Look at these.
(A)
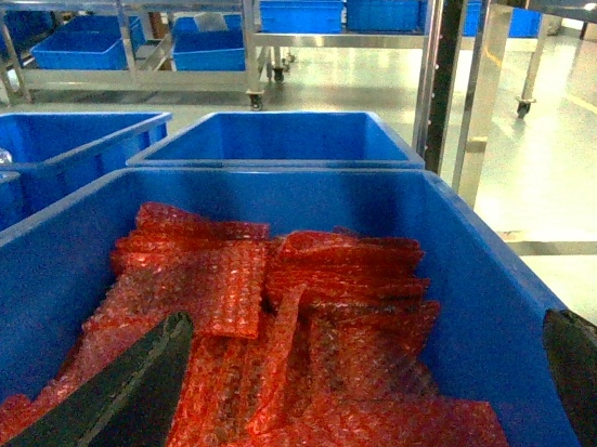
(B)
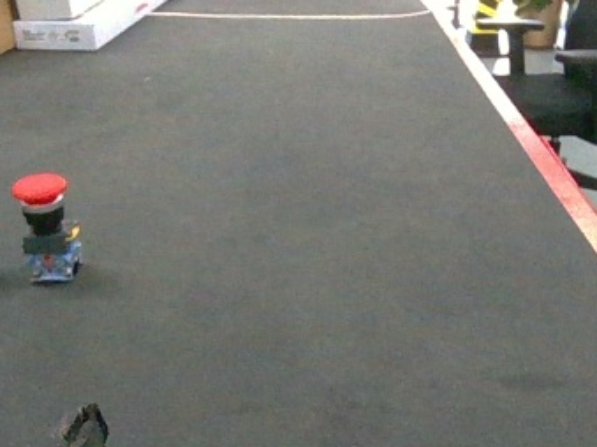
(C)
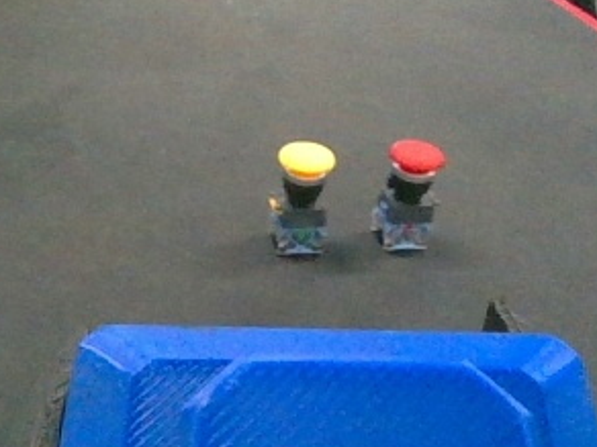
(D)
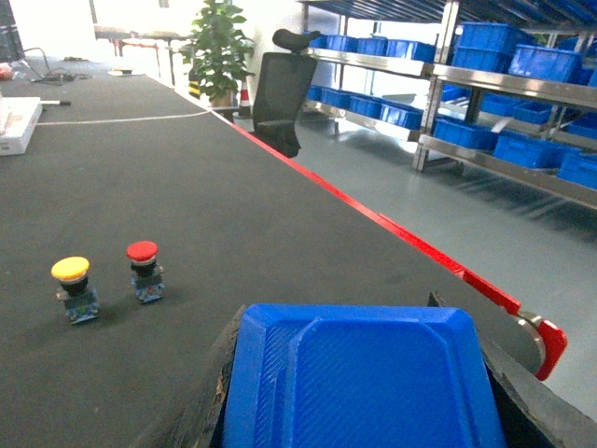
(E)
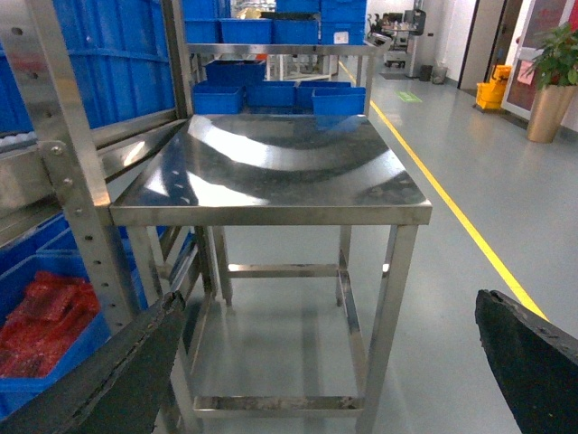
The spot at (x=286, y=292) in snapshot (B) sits 53.8 cm from the camera.
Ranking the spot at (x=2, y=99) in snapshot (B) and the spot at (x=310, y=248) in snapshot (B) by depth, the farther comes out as the spot at (x=2, y=99) in snapshot (B).
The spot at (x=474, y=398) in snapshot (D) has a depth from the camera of 7.3 cm.
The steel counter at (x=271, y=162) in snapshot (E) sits 80.0 cm from the camera.
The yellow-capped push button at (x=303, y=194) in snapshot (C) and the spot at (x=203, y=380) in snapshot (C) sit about 50.8 cm from each other.
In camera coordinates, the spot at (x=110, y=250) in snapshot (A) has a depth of 42.6 cm.
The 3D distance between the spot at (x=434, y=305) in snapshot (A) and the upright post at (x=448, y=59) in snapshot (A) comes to 48.2 cm.
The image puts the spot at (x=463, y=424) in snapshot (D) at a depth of 7.0 cm.
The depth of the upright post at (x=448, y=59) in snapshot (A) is 69.6 cm.
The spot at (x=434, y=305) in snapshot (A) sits 37.6 cm from the camera.
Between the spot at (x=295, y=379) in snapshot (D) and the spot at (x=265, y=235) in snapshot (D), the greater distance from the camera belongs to the spot at (x=265, y=235) in snapshot (D).
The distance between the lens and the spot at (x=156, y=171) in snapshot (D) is 92.7 cm.
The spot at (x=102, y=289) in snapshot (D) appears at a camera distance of 52.0 cm.
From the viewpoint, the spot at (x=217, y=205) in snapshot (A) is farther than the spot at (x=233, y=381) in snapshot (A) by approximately 19.7 cm.
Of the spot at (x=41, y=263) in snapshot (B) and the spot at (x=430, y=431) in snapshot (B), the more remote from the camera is the spot at (x=41, y=263) in snapshot (B).
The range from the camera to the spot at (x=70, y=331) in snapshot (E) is 88.6 cm.
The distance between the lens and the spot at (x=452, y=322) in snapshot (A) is 33.6 cm.
